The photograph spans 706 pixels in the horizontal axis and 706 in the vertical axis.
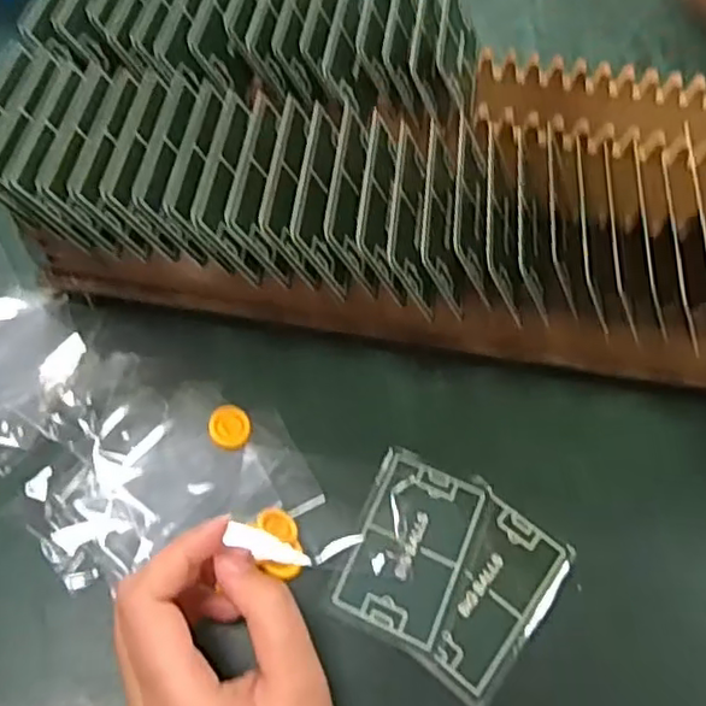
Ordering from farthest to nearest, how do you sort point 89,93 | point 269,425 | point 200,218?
point 269,425
point 89,93
point 200,218

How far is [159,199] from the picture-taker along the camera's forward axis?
1.001 feet

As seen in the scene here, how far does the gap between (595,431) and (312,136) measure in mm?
215

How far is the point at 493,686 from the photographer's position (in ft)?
1.096

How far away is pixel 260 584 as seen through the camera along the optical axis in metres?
0.282

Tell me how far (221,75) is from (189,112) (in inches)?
1.91

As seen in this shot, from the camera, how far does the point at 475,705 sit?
32.9 cm

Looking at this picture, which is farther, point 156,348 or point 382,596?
point 156,348

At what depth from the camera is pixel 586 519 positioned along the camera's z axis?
0.378 m

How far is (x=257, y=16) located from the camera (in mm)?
369

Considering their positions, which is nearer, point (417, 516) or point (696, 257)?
point (417, 516)

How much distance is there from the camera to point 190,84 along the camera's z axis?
0.344 meters

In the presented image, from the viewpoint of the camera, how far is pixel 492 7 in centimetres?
55.7

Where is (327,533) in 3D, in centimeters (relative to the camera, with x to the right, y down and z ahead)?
(-1.3, 8.7, 35.7)

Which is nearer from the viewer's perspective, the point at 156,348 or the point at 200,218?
the point at 200,218

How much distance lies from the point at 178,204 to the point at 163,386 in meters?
0.116

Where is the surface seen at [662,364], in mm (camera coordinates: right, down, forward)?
(162, 5, 387)

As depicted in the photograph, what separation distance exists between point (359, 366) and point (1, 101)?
8.83 inches

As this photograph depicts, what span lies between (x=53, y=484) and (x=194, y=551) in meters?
0.104

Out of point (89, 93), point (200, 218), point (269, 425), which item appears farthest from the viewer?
point (269, 425)

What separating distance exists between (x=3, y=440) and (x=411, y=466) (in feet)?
0.687

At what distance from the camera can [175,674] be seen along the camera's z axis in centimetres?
25.6

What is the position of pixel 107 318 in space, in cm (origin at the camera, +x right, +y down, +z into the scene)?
(-13.8, -2.0, 39.9)
